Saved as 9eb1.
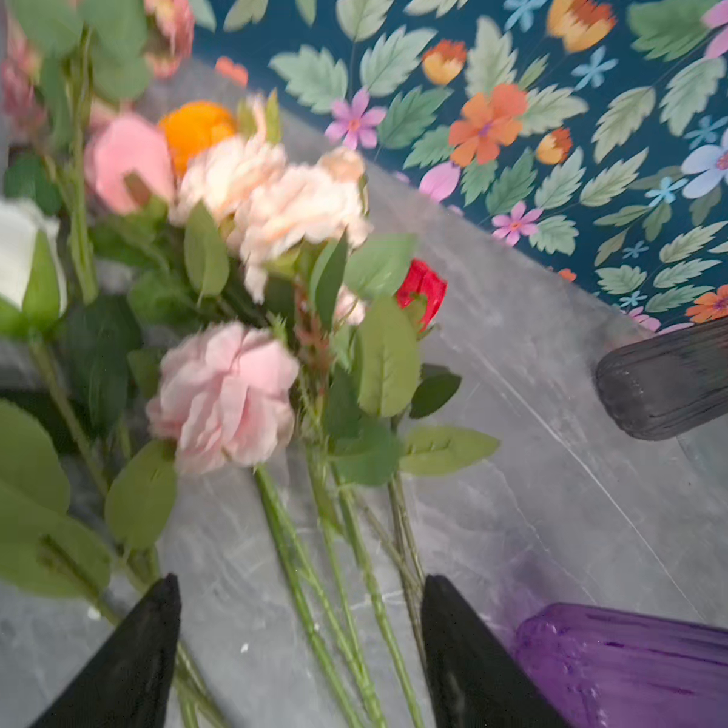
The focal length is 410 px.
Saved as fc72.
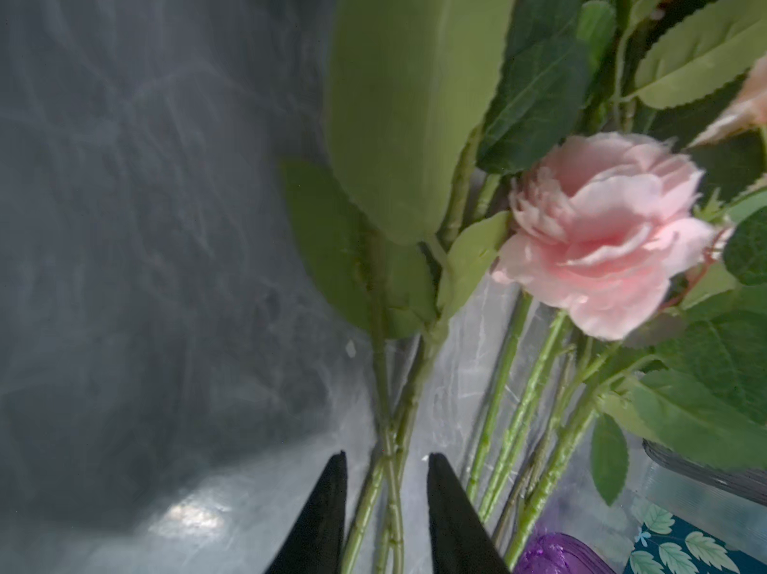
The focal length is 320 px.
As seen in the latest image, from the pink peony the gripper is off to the left.
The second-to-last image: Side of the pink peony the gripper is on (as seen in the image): right
